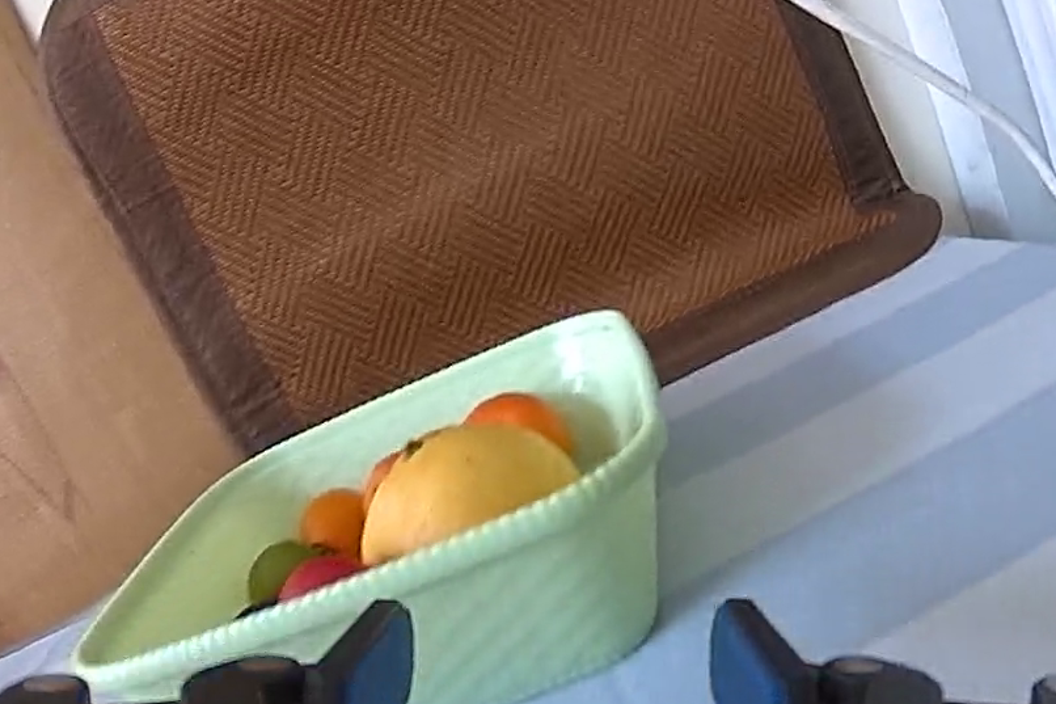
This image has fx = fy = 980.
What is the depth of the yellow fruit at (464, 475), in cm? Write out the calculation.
Real size ≈ 5.0 cm
Edge pixels: (367, 516), (548, 441)
Size in pixels = √((548 - 367)² + (516 - 441)²) = 196 px
Distance from the camera = focal length × real size / size in pixels = 980 × 5.0 / 196 = 25.0 cm
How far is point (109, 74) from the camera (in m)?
0.41
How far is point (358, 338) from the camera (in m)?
0.47
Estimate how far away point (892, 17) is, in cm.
51.2
